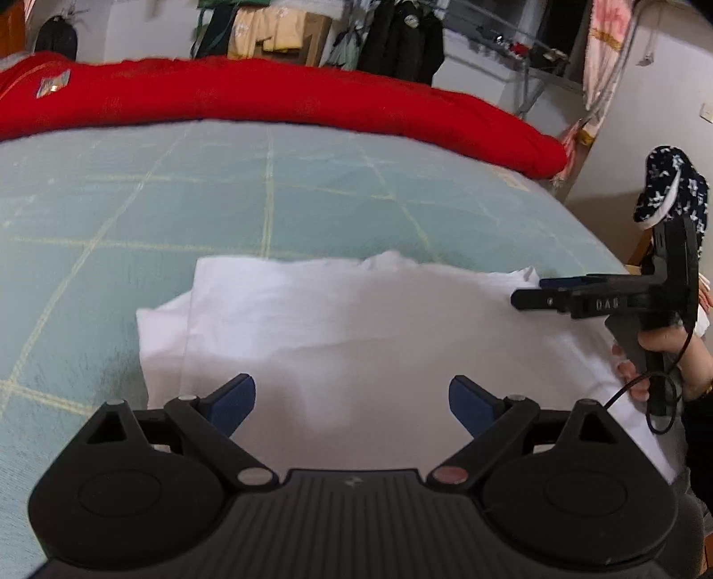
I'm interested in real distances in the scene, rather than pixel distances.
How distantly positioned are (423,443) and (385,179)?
0.352 m

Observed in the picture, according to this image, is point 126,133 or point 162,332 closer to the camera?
point 162,332

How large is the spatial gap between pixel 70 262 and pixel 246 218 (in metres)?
0.154

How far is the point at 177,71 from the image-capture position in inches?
16.93

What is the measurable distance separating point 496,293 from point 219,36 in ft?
5.223

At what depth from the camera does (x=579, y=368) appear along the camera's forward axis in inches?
8.54

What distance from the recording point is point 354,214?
0.319m

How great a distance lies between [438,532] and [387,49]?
1.517 m

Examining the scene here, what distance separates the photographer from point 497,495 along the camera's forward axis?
50 mm

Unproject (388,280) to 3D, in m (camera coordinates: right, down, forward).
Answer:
(0.026, -0.014, 0.248)

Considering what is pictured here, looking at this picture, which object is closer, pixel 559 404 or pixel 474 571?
pixel 474 571

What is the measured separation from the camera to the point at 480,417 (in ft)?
0.342

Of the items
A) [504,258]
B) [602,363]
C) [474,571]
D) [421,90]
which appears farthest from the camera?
[421,90]

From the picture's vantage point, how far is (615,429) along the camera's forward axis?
6.3 cm

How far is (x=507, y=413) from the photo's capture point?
0.274ft

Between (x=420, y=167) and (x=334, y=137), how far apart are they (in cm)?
15.4

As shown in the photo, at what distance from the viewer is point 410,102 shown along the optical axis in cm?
59.5

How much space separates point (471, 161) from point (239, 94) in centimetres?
51.2

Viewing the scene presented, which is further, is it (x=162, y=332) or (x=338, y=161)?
(x=338, y=161)

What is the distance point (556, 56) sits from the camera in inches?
52.58

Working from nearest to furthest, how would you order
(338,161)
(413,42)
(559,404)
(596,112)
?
(559,404) → (338,161) → (413,42) → (596,112)

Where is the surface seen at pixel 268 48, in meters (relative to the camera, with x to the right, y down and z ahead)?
(-0.387, -1.133, 1.141)

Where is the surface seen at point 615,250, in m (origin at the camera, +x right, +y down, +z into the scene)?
(1.339, -0.251, 1.295)
